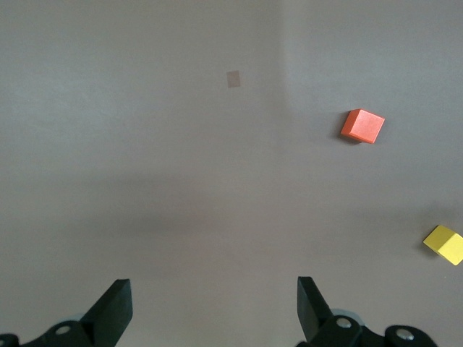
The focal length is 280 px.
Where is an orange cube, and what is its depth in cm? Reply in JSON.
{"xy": [362, 126], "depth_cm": 49.9}
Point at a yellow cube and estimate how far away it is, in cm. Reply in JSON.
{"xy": [444, 241], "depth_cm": 54.4}
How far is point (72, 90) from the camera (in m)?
0.552
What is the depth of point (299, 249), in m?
0.594
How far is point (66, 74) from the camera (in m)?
0.547
